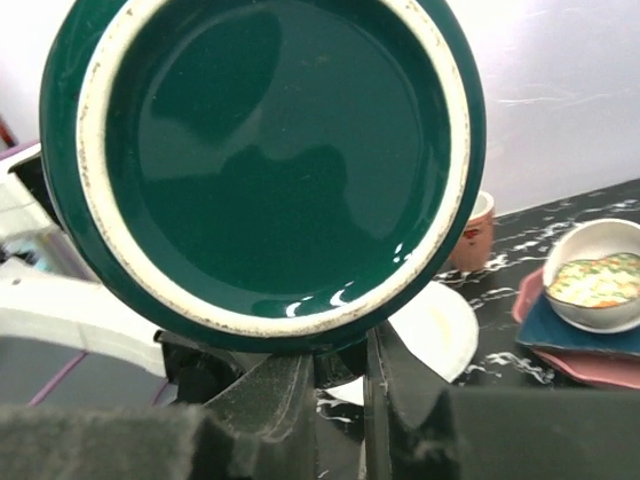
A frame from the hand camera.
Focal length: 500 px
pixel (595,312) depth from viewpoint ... 0.419m
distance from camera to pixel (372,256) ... 0.108m
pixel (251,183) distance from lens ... 0.106m
